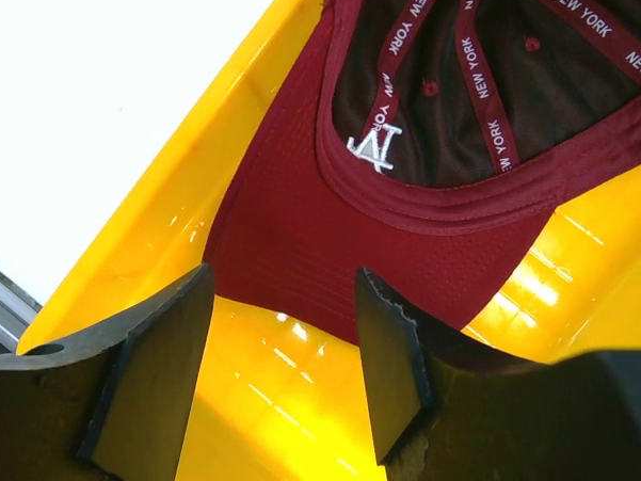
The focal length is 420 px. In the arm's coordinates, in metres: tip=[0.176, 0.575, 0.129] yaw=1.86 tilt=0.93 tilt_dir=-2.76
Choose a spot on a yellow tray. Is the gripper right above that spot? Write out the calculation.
Yellow tray: at (279, 414)
Going straight down, the gripper lands at: (305, 268)
Gap right in the image ~ -0.018 m
Gap up in the image ~ -0.090 m
Image right, in the arm's axes = (cos(yaw), sin(yaw)) = (cos(1.86), sin(1.86)) = (-0.285, 0.958)
Image up, in the arm's axes = (-sin(yaw), cos(yaw)) = (-0.958, -0.285)
Move = gap right * image right + gap up * image up = -0.018 * (-0.285, 0.958) + (-0.090) * (-0.958, -0.285) = (0.091, 0.008) m
New position = tip + move = (0.176, 0.575) + (0.091, 0.008) = (0.267, 0.583) m
Length of the move = sqrt(0.091**2 + 0.008**2) = 0.091 m
Lined up (within 0.02 m)? 0.091 >= 0.02, so no
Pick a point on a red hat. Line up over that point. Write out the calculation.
Red hat: at (441, 113)
Going straight down, the gripper lands at: (305, 268)
Gap right in the image ~ 0.074 m
Gap up in the image ~ 0.087 m
Image right, in the arm's axes = (cos(yaw), sin(yaw)) = (cos(1.86), sin(1.86)) = (-0.285, 0.958)
Image up, in the arm's axes = (-sin(yaw), cos(yaw)) = (-0.958, -0.285)
Move = gap right * image right + gap up * image up = 0.074 * (-0.285, 0.958) + 0.087 * (-0.958, -0.285) = (-0.104, 0.046) m
New position = tip + move = (0.176, 0.575) + (-0.104, 0.046) = (0.072, 0.621) m
Length of the move = sqrt((-0.104)**2 + 0.046**2) = 0.114 m
Already lined up (within 0.02 m)? 0.114 >= 0.02, so no
